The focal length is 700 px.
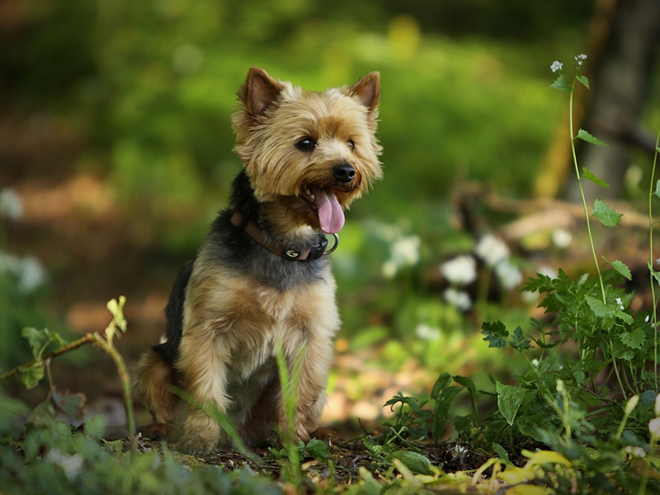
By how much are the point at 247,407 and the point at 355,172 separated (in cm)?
144

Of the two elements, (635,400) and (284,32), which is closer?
(635,400)

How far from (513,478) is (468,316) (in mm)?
3935

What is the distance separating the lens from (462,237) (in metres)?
6.94

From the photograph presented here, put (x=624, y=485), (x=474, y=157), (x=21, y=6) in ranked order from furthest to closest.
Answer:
(x=21, y=6) → (x=474, y=157) → (x=624, y=485)

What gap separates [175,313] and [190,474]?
1.60 metres

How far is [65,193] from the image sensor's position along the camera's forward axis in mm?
10195

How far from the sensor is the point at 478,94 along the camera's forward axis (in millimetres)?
10643

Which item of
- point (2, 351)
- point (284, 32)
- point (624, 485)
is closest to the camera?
point (624, 485)

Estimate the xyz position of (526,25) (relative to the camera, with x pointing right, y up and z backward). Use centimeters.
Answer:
(357, 402, -1270)

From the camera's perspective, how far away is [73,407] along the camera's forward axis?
298 centimetres

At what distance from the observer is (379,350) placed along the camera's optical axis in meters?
6.33

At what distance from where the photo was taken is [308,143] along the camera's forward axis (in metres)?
3.71

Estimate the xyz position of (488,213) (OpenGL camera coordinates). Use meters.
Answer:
(1.85, 0.40, -8.16)

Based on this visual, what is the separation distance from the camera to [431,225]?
7.63 meters

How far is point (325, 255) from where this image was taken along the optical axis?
152 inches

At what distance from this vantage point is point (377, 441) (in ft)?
11.7

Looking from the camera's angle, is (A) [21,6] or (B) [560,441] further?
(A) [21,6]

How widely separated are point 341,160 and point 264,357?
1.11 metres

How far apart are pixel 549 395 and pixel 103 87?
10051mm

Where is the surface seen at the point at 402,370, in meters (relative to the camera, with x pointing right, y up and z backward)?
(0.60, -1.03, -5.85)

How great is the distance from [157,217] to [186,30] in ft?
13.0

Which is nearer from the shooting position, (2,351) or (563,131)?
(2,351)
